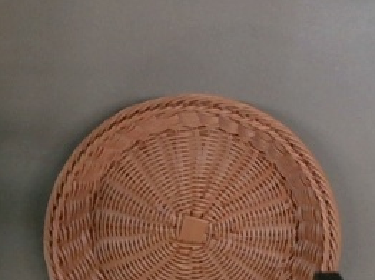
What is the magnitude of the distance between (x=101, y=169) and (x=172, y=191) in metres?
0.078

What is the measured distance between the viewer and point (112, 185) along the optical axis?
596 mm

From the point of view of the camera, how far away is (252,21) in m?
0.575

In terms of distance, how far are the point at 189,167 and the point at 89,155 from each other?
0.104 metres

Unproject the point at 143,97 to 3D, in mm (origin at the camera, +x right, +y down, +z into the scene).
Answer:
(-46, -46, 594)

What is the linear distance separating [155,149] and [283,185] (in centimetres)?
14.0

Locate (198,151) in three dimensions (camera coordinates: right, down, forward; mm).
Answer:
(12, 10, 583)

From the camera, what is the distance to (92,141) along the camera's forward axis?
55.0cm

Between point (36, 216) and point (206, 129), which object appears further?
point (36, 216)

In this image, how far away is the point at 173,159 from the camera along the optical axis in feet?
1.926

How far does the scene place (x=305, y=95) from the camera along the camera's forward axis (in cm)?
58.5

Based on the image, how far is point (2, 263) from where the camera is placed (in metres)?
0.634

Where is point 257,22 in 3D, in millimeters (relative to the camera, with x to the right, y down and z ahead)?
(73, -125, 575)

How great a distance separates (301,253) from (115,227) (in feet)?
0.650

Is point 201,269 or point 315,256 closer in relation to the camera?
point 315,256

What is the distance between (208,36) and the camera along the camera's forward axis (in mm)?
580

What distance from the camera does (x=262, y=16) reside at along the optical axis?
0.574 metres

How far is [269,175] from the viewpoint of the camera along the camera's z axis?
58.3 centimetres

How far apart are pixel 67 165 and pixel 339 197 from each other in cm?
28.8

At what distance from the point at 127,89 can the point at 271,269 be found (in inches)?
9.67
